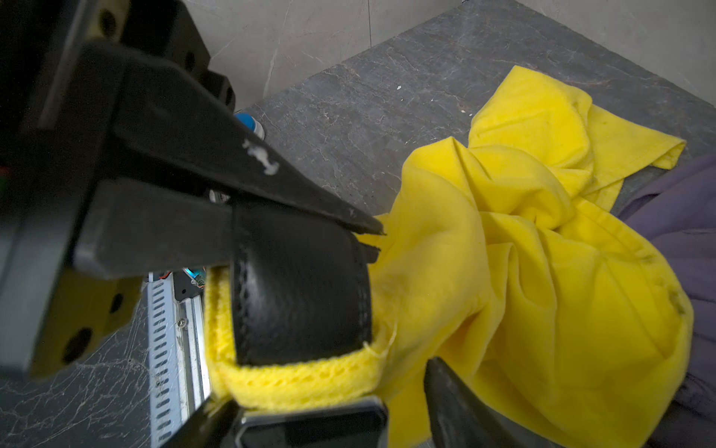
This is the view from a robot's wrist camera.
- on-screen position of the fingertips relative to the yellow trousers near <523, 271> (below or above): below
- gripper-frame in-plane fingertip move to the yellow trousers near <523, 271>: right: 6.5 in; down: 2.1 in
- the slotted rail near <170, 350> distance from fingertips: 13.8 in
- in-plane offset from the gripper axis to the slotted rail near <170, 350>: left: 9.3 in; down: 7.9 in
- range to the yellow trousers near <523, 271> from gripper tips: 8.6 in
